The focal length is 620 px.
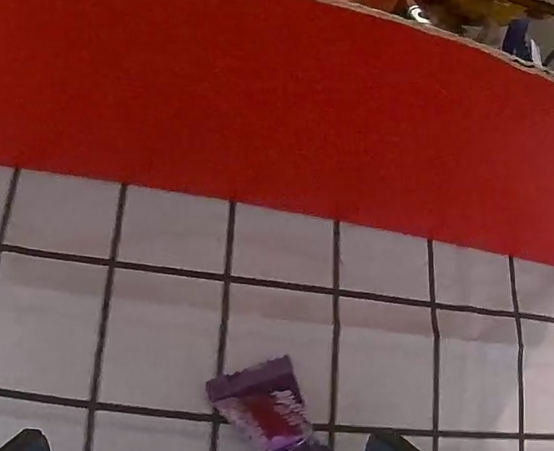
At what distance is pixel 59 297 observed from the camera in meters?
0.190

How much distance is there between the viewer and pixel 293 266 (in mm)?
216

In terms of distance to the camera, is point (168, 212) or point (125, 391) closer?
point (125, 391)

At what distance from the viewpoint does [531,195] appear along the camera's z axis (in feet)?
0.624

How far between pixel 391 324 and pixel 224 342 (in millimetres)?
60

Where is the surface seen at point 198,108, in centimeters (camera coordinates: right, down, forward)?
(-2.1, -3.1, 16.5)

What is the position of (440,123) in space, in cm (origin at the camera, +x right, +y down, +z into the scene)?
(4.3, -2.7, 15.8)

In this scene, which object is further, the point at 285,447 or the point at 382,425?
the point at 382,425

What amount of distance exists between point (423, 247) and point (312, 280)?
4.8 cm

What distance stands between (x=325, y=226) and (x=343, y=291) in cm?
2.5

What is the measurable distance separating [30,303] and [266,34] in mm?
114

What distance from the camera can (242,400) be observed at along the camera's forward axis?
0.186 m

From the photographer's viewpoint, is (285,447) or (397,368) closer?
(285,447)

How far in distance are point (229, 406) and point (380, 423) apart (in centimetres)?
5.3

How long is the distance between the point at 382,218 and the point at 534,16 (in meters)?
0.121

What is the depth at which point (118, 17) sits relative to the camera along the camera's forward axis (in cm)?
13.0

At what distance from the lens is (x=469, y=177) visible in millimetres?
185

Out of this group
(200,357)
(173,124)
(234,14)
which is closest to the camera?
(234,14)

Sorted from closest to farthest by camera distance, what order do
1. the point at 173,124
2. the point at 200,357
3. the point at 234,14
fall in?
1. the point at 234,14
2. the point at 173,124
3. the point at 200,357

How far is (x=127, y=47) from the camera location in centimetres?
14.0

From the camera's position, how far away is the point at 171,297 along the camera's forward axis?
0.200 metres

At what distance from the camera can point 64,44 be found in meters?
0.140

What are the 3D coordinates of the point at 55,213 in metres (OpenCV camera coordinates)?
(-0.074, -0.005, 0.201)
